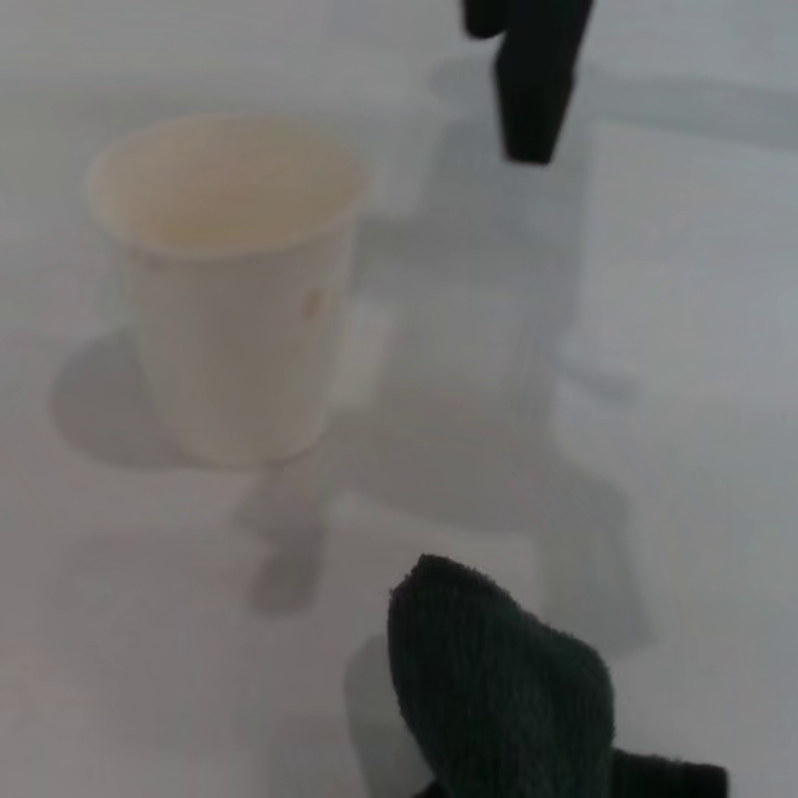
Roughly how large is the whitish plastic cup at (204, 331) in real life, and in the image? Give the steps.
Physical size: about 9.3 cm
Opposite edges: (187, 449), (236, 115)
Size in pixels = sqrt((236 - 187)^2 + (449 - 115)^2) = 338 px
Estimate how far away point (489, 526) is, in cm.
27.1
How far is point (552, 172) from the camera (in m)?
0.413
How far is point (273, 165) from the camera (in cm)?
27.0
